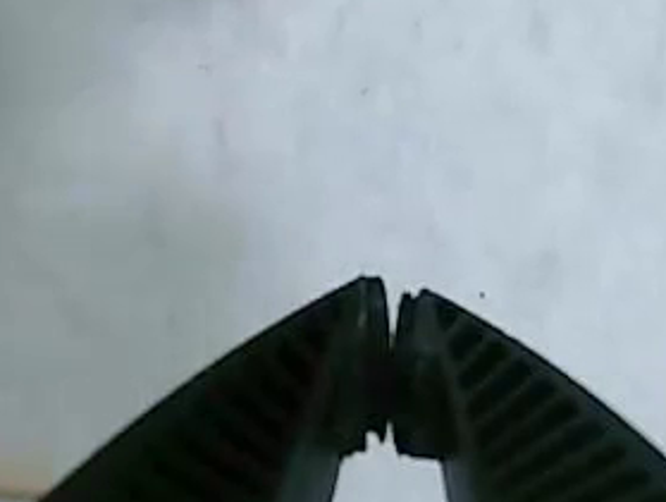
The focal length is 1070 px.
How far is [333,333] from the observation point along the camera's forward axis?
0.126 m

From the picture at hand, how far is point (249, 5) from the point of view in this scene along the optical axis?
0.209m

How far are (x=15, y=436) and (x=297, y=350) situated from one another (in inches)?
3.74

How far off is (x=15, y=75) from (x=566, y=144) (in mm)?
105

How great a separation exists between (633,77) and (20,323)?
121 mm

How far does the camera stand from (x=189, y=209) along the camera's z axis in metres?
0.203

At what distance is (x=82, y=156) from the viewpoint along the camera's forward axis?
0.681 ft

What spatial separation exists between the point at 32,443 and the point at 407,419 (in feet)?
0.312

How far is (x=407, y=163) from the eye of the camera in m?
0.200

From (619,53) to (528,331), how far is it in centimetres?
5.6

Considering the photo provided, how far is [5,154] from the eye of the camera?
20.9 centimetres

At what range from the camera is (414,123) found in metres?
0.201

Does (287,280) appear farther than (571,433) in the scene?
Yes

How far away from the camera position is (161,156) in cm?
20.6

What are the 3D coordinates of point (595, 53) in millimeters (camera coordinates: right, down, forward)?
(50, -37, 199)

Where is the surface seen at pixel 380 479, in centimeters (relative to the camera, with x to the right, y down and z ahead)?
(0.9, 4.0, 19.1)

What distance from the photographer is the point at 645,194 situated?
0.194 m

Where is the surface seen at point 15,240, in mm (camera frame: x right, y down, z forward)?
(-58, -2, 206)

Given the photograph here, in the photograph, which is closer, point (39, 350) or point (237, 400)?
point (237, 400)

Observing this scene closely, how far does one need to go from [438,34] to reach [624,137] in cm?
4.1
